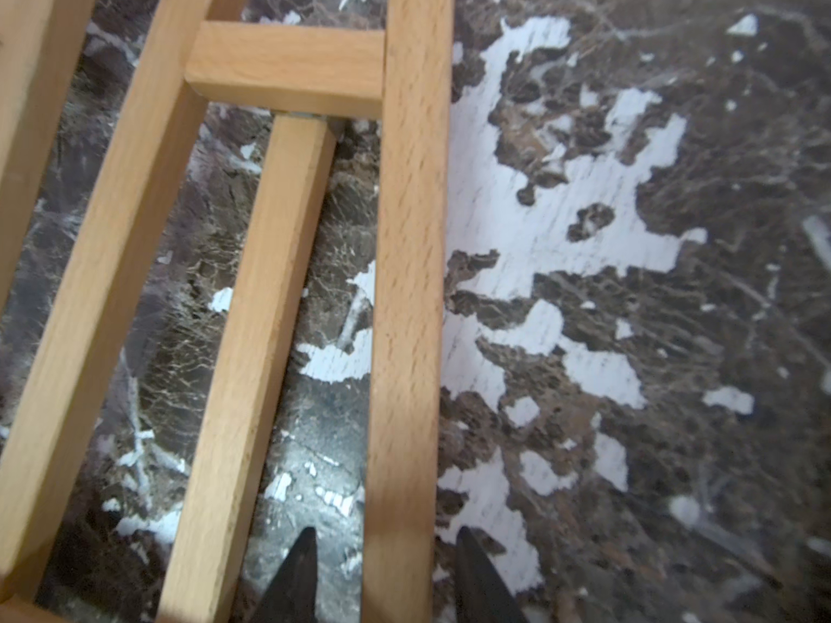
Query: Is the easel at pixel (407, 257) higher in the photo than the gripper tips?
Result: yes
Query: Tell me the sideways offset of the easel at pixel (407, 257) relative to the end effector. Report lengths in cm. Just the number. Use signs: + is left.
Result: -0.6
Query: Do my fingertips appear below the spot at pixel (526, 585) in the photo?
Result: no
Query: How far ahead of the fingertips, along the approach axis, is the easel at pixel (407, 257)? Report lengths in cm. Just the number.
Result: 2.7
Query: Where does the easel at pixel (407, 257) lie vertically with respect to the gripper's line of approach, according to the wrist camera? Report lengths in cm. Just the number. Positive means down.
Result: -5.5
